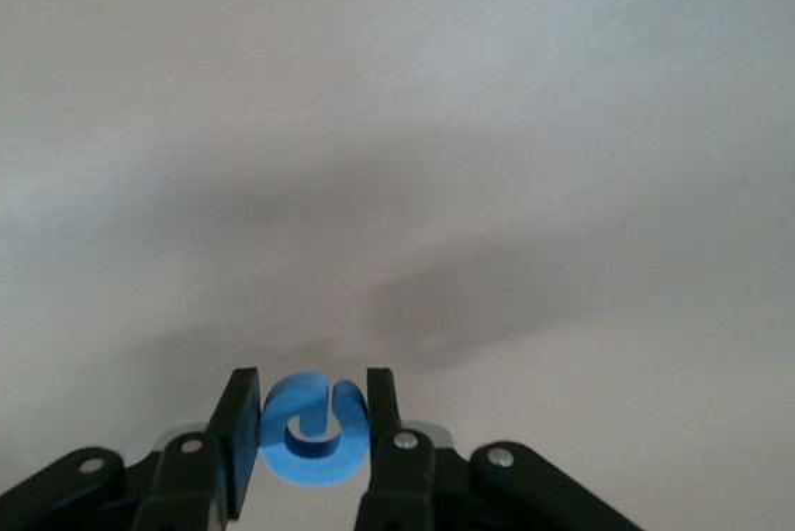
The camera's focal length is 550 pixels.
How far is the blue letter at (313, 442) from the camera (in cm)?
15.0
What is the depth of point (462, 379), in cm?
20.6
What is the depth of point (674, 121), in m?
0.185
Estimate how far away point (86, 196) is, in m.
0.208
